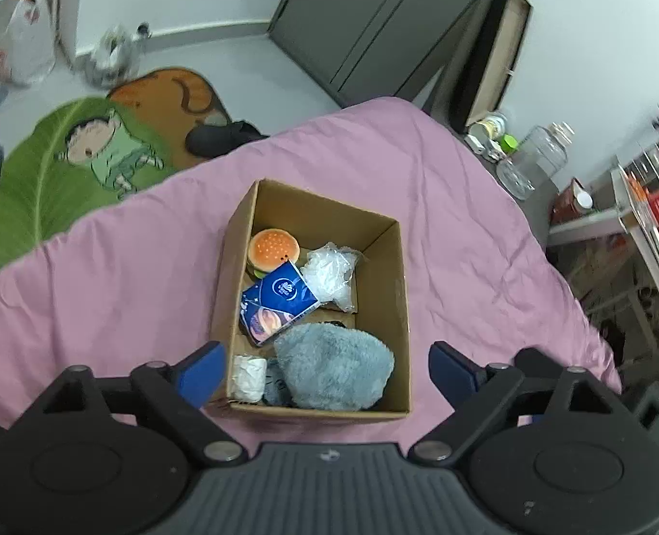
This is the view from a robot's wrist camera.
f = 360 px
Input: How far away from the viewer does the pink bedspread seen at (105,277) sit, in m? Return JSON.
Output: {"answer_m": 0.285}
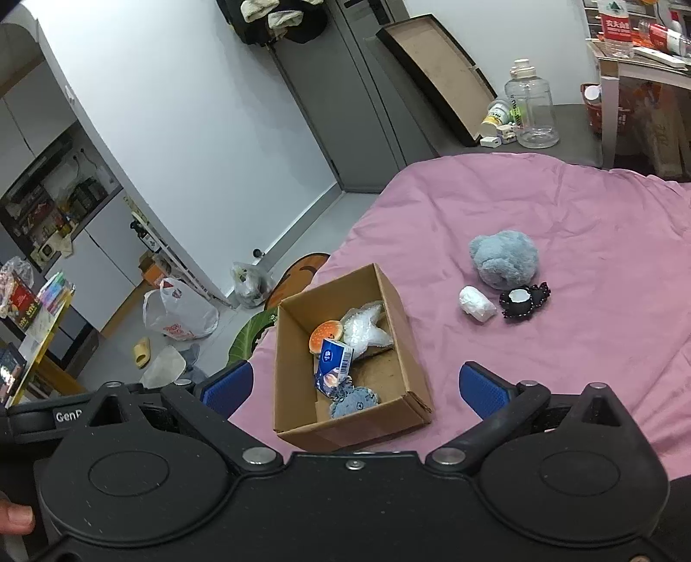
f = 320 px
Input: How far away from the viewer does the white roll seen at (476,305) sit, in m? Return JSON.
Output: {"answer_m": 0.366}
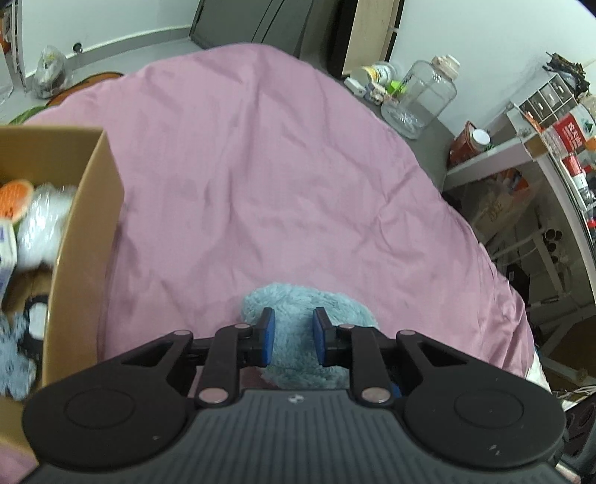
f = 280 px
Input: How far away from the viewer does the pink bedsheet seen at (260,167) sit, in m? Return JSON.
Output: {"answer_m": 0.287}
